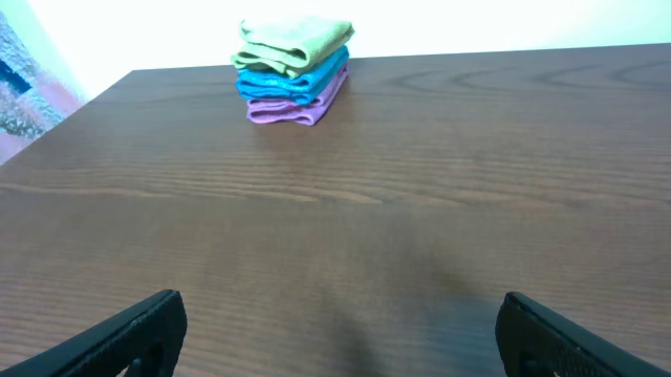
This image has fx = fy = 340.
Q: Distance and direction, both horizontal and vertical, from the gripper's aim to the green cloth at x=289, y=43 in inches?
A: 2.3 inches left; 2.0 inches up.
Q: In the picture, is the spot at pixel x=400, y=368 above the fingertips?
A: No.
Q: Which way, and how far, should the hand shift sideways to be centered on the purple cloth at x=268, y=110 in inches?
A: 3.6 inches left.
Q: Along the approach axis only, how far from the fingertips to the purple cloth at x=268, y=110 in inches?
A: About 14.8 inches.
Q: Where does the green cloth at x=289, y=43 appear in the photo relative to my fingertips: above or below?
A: Above.
